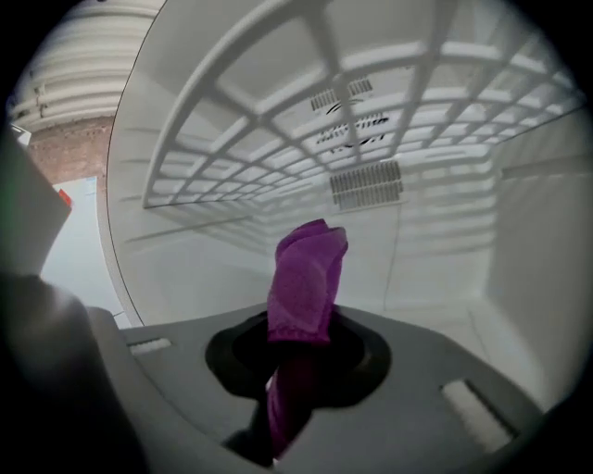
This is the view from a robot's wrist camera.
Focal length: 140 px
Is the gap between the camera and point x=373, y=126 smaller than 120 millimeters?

yes

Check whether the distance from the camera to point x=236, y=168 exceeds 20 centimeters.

no

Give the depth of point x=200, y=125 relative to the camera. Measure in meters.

Looks like 0.137 meters.

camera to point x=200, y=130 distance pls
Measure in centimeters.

It's 13.8 centimeters away.

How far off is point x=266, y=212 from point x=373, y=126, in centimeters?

I'd say 20.1 centimeters.

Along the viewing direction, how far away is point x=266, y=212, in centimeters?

24.1 centimeters from the camera.

